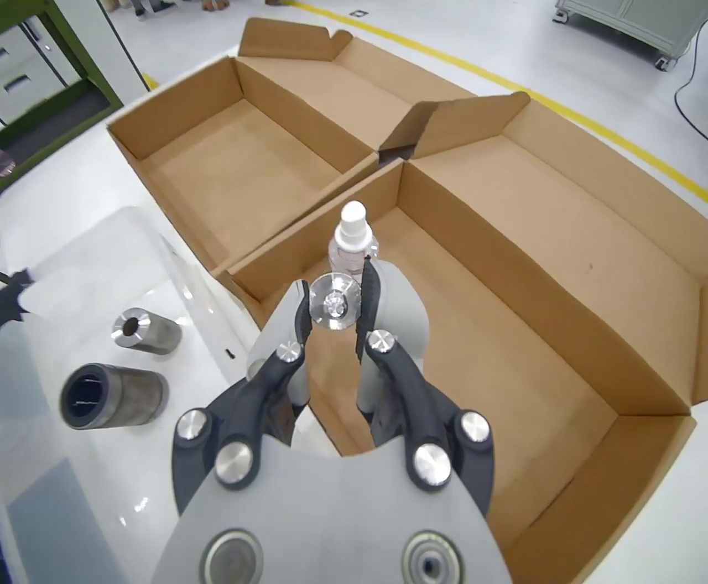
I want to know how far pixel column 550, row 57 is from the camera.
Answer:
Approx. 59 inches
I want to know how far pixel column 480, row 180 is from the camera.
Answer:
Approx. 11 inches
I want to know how far pixel column 177, row 23 is from the camera.
Answer:
Approx. 87 inches
